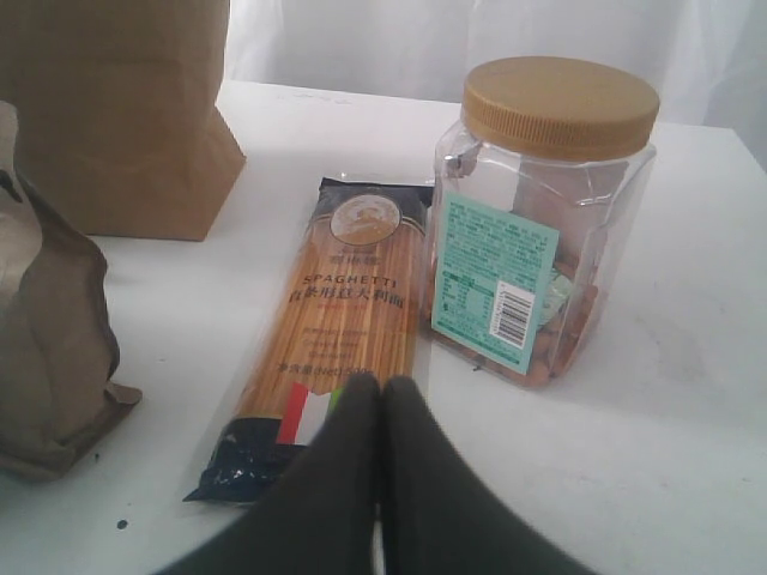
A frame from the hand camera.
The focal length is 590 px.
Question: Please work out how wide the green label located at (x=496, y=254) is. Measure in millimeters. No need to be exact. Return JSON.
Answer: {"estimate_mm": 64}

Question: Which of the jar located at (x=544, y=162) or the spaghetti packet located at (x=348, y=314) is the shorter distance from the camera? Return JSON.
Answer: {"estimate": "jar"}

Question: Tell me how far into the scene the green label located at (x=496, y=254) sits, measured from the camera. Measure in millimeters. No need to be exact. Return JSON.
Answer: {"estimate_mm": 309}

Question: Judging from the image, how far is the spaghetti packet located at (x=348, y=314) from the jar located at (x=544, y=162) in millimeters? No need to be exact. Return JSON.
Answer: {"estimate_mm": 146}

